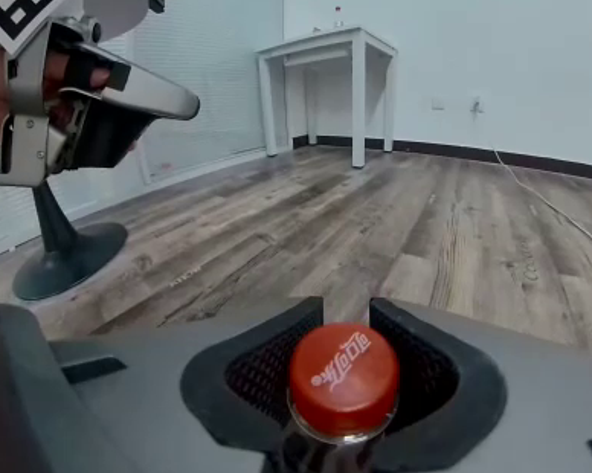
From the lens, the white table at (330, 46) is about 38.2 in away.
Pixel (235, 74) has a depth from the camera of 49.5 in.
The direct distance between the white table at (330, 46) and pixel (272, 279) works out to 47.9 in.
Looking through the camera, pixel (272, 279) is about 20.3 in away.
